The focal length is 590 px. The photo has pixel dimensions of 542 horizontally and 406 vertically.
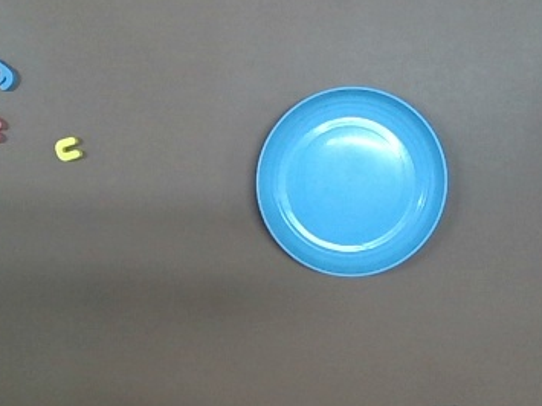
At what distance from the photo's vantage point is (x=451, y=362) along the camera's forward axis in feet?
2.119

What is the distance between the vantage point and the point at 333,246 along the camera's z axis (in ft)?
2.073

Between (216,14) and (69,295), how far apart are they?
0.346 meters

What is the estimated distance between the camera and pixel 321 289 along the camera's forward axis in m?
0.646

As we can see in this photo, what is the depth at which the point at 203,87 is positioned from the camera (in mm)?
628

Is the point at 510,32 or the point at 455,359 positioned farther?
the point at 455,359

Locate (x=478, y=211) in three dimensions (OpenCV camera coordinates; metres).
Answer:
(0.223, 0.009, 0.624)

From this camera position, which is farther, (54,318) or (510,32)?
(54,318)

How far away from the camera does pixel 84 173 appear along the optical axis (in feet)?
2.125

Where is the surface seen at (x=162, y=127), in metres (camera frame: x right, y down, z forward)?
(-0.115, -0.081, 0.636)

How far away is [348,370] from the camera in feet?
2.149

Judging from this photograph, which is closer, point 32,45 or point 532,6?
point 532,6

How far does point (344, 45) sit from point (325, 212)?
17.7 centimetres

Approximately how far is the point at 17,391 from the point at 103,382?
0.328ft

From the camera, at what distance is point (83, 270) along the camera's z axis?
2.169 ft

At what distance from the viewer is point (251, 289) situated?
65.1 cm

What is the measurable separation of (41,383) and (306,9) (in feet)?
1.664

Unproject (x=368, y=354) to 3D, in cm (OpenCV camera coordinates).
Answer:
(10.9, 16.9, 65.2)

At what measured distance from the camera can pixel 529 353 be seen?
0.639 metres

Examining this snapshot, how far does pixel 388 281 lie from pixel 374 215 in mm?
75

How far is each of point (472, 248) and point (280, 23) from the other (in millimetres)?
315
